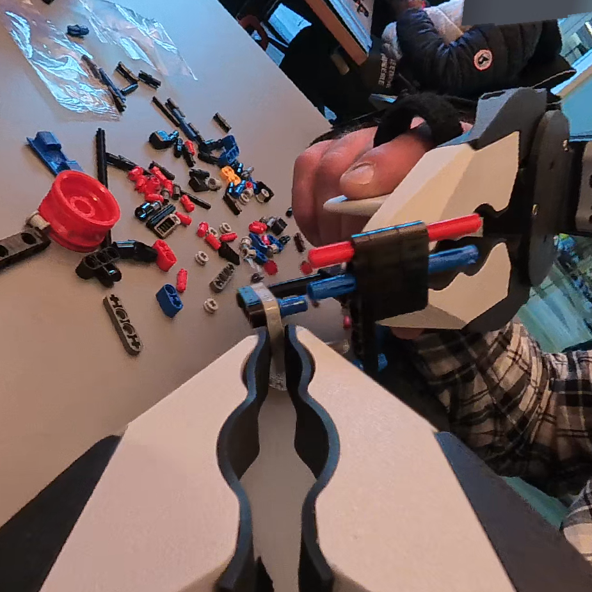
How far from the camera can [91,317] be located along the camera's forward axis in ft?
0.74

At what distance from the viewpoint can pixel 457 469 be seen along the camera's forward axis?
3.30 inches

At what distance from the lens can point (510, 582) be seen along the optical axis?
2.50 inches

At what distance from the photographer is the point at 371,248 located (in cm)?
13.0

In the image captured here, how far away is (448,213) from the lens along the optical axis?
17.2 cm

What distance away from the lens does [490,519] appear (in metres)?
0.07
